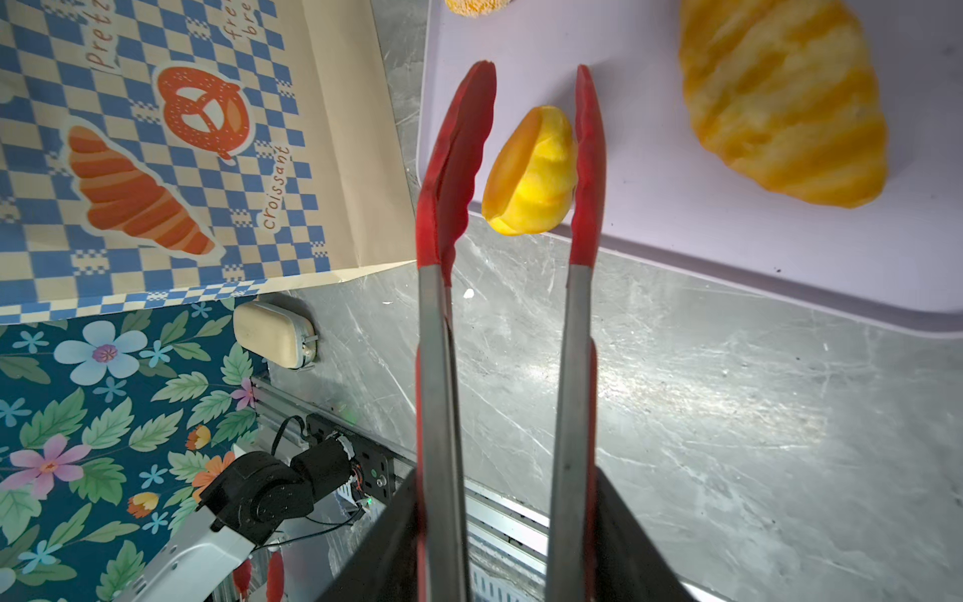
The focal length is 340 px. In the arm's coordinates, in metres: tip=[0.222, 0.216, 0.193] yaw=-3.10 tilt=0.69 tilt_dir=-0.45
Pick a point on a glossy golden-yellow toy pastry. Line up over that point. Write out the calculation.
Glossy golden-yellow toy pastry: pixel (780, 91)
Spot straight below the gripper: (651, 331)
Error right in the picture ≈ 0.056 m
Error up in the picture ≈ 0.123 m
Picture right, in the arm's axes = (cos(yaw), sin(yaw)) = (cos(-3.10), sin(-3.10)) = (-0.999, -0.042)
Picture up, in the arm's axes = (-sin(yaw), cos(yaw)) = (0.042, -0.999)
Move = error right · picture right + error up · picture up = 0.056 · (-0.999, -0.042) + 0.123 · (0.042, -0.999) = (-0.051, -0.125) m
Target = tip + move = (0.222, 0.216) + (-0.051, -0.125) = (0.171, 0.091) m
Distance to move = √((-0.051)² + (-0.125)²) = 0.135 m
Already lined up (within 0.02 m)? 0.135 ≥ 0.02, so no
